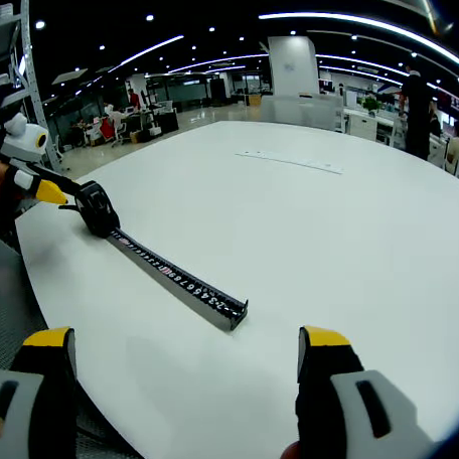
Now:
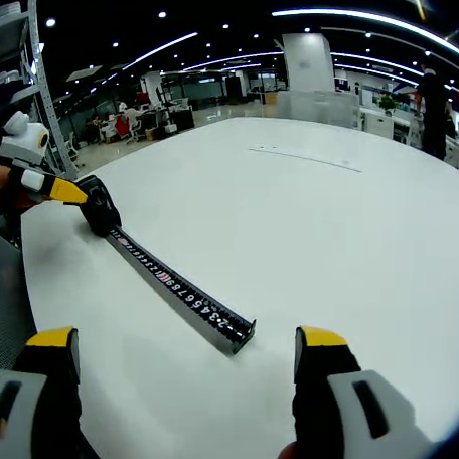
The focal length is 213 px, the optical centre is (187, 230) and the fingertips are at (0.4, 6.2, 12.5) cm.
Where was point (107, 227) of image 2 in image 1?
[107, 229]
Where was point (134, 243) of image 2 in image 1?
[135, 242]
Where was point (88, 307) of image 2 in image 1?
[90, 307]
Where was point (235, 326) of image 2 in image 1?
[231, 308]
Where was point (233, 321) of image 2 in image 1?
[230, 305]
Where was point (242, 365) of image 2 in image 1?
[238, 350]
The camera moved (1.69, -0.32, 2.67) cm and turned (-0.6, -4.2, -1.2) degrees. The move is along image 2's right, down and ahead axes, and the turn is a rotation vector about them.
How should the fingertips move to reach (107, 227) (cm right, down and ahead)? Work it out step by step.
Same point in image 1: (107, 229)
Lens distortion: small
With the camera's turn undone = (107, 229) rotated by (0.6, 4.2, 1.2) degrees = (124, 225)
Parallax in x = 124 - 107 = 17 px
Pixels from centre = 124 - 187 = -63 px
Depth = (focal length * move right - pixels from centre * move ahead) / parallax = (213 * 1.69 - (-63) * 2.67) / 17 = (359.97 - (-168.21)) / 17 = 528.18 / 17 = 31.1 cm
Right of the camera: about -12.4 cm
Down from the camera: about -0.4 cm
Offset = (right, down, depth) - fingertips = (-12.4, -0.4, 31.1) - (0.4, 6.2, 12.5) = (-12.8, -6.6, 18.6) cm
Would closing now pinch that exact spot? no
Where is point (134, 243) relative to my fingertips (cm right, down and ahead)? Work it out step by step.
Same point in image 1: (135, 242)
Lens distortion: small
With the camera's turn undone = (135, 242) rotated by (0.6, 4.2, 1.2) degrees = (151, 239)
Parallax in x = 151 - 134 = 17 px
Pixels from centre = 151 - 187 = -36 px
Depth = (focal length * move right - pixels from centre * move ahead) / parallax = (213 * 1.69 - (-36) * 2.67) / 17 = (359.97 - (-96.12)) / 17 = 456.09 / 17 = 26.8 cm
Right of the camera: about -6.9 cm
Down from the camera: about 1.6 cm
Offset = (right, down, depth) - fingertips = (-6.9, 1.6, 26.8) - (0.4, 6.2, 12.5) = (-7.3, -4.6, 14.3) cm
Would closing now pinch that exact spot? no
